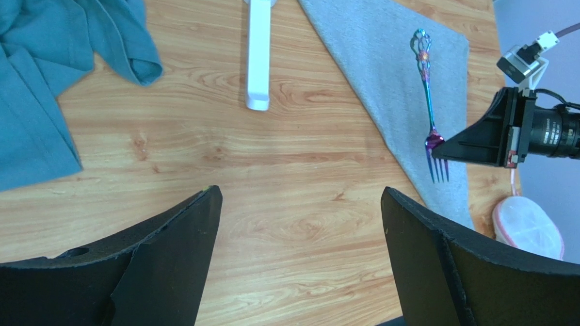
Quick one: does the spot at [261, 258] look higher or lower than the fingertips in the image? lower
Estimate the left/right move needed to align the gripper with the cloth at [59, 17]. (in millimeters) left by 261 millimeters
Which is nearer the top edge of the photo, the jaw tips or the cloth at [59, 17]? the cloth at [59, 17]
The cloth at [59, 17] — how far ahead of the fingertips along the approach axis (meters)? 0.242 meters
